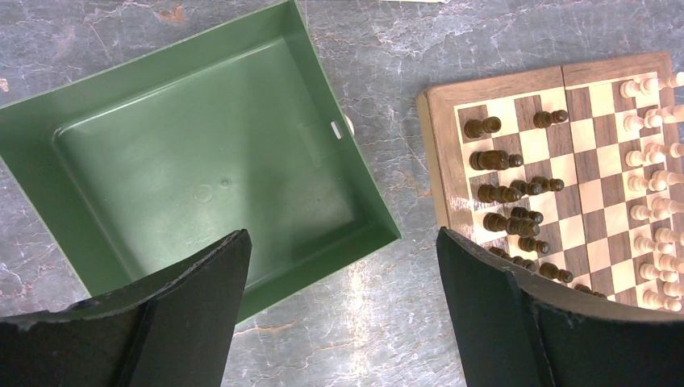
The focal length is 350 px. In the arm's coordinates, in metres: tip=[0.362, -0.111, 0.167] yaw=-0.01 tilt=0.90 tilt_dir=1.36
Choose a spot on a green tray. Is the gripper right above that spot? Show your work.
Green tray: at (184, 149)
Where the gripper would land: (301, 216)
Gap right in the image ≈ -0.092 m
Gap up in the image ≈ 0.054 m
Image right, in the arm's axes = (cos(yaw), sin(yaw)) = (cos(-0.01), sin(-0.01)) = (1.000, -0.010)
Image up, in the arm's axes = (-sin(yaw), cos(yaw)) = (0.010, 1.000)
Move = gap right × image right + gap up × image up = -0.092 × (1.000, -0.010) + 0.054 × (0.010, 1.000) = (-0.091, 0.055) m
New position = tip + move = (0.362, -0.111) + (-0.091, 0.055) = (0.271, -0.056) m
Length of the move = √((-0.091)² + 0.055²) = 0.106 m
Lined up (within 0.02 m)? 0.106 ≥ 0.02, so no
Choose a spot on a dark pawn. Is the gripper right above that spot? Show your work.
Dark pawn: at (519, 213)
Where the gripper would land: (301, 216)
Gap right in the image ≈ 0.194 m
Gap up in the image ≈ 0.001 m
Image right, in the arm's axes = (cos(yaw), sin(yaw)) = (cos(-0.01), sin(-0.01)) = (1.000, -0.010)
Image up, in the arm's axes = (-sin(yaw), cos(yaw)) = (0.010, 1.000)
Move = gap right × image right + gap up × image up = 0.194 × (1.000, -0.010) + 0.001 × (0.010, 1.000) = (0.194, -0.001) m
New position = tip + move = (0.362, -0.111) + (0.194, -0.001) = (0.556, -0.112) m
Length of the move = √(0.194² + (-0.001)²) = 0.194 m
Lined up (within 0.02 m)? 0.194 ≥ 0.02, so no
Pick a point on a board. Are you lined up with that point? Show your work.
Board: at (576, 151)
Where the gripper would land: (301, 216)
Gap right in the image ≈ 0.264 m
Gap up in the image ≈ 0.061 m
Image right, in the arm's axes = (cos(yaw), sin(yaw)) = (cos(-0.01), sin(-0.01)) = (1.000, -0.010)
Image up, in the arm's axes = (-sin(yaw), cos(yaw)) = (0.010, 1.000)
Move = gap right × image right + gap up × image up = 0.264 × (1.000, -0.010) + 0.061 × (0.010, 1.000) = (0.265, 0.058) m
New position = tip + move = (0.362, -0.111) + (0.265, 0.058) = (0.627, -0.053) m
Length of the move = √(0.265² + 0.058²) = 0.271 m
Lined up (within 0.02 m)? 0.271 ≥ 0.02, so no
